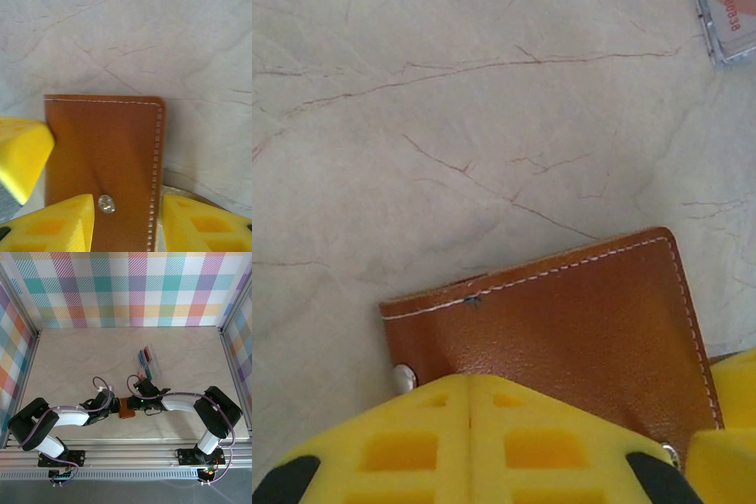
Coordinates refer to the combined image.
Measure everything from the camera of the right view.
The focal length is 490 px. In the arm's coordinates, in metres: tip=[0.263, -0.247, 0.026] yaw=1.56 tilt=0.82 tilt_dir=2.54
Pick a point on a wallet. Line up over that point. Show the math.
Wallet: at (573, 317)
Going straight down, the gripper lands at: (439, 394)
Gap right in the image ≈ 0.026 m
Gap up in the image ≈ 0.015 m
Image right, in the arm's axes = (cos(yaw), sin(yaw)) = (cos(1.56), sin(1.56)) = (0.011, 1.000)
Image up, in the arm's axes = (-sin(yaw), cos(yaw)) = (-1.000, 0.011)
Move = gap right · image right + gap up · image up = 0.026 · (0.011, 1.000) + 0.015 · (-1.000, 0.011) = (-0.015, 0.026) m
New position = tip + move = (0.263, -0.247) + (-0.015, 0.026) = (0.248, -0.221) m
Length of the move = √((-0.015)² + 0.026²) = 0.030 m
Lined up to begin with (within 0.02 m)? 0.030 ≥ 0.02, so no
